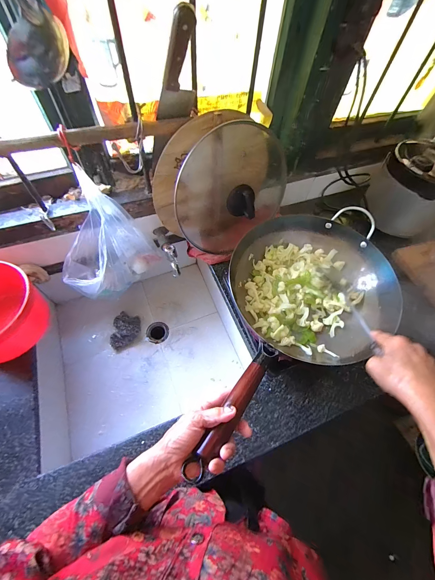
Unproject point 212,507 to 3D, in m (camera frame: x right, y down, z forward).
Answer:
(-0.008, 0.325, 0.370)

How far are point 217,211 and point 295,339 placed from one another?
370 mm

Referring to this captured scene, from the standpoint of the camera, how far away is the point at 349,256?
22.76 inches

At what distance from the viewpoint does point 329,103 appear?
576mm

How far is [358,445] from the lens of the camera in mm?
1023

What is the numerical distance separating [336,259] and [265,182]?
0.273 meters

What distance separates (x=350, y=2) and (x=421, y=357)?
0.588 meters

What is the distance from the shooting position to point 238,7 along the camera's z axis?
45.5 cm

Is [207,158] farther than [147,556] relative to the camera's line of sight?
Yes

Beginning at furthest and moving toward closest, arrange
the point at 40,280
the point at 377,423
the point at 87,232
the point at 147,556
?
the point at 377,423 → the point at 40,280 → the point at 87,232 → the point at 147,556

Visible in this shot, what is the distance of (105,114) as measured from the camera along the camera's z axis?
0.519m

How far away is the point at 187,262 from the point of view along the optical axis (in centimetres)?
88.2

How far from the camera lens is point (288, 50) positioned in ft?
1.658

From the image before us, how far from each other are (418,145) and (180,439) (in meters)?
0.869

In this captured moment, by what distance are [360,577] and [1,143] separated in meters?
1.558

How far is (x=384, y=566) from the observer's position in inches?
33.25

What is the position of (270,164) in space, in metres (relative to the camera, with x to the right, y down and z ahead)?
(0.134, -0.317, 0.626)

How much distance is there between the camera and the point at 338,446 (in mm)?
1060

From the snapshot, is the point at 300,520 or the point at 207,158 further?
the point at 300,520

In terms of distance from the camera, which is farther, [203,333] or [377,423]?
[377,423]

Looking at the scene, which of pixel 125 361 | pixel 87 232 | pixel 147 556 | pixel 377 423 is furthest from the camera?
pixel 377 423

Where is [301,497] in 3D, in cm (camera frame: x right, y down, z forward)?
(35.2, 87.0, 104.2)

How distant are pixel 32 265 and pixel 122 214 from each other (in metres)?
0.260
